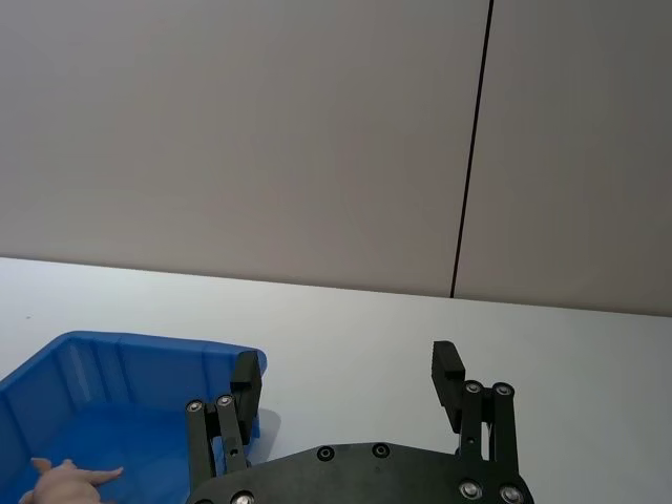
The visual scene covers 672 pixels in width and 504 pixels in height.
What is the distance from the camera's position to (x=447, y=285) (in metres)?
0.532

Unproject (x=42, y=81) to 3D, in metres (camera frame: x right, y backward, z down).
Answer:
(-0.351, -0.493, -0.206)

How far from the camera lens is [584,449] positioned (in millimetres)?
321

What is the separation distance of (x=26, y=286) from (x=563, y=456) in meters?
0.635

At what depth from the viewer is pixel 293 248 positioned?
54.6cm

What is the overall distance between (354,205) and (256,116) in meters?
0.154

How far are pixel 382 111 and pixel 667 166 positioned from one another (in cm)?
30.0

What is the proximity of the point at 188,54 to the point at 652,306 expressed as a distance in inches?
24.40

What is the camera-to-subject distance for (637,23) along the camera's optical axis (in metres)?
0.376

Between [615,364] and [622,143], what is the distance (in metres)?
0.226

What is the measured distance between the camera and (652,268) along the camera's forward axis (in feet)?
1.560

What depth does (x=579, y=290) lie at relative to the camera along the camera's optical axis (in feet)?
1.663

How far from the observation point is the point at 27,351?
1.391ft

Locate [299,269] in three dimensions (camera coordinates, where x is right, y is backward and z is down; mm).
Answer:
(-46, -559, 23)

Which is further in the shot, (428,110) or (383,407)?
(428,110)

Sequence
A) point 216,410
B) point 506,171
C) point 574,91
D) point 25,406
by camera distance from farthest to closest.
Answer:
point 506,171, point 574,91, point 25,406, point 216,410

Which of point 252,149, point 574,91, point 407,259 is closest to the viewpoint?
point 574,91

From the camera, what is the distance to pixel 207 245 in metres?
0.564

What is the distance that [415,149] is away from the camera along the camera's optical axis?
1.522ft

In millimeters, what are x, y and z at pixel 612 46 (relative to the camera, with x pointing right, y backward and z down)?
(263, -387, -195)

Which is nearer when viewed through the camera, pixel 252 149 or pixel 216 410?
pixel 216 410

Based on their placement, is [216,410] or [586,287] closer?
[216,410]

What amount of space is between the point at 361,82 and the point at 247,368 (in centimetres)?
36.6
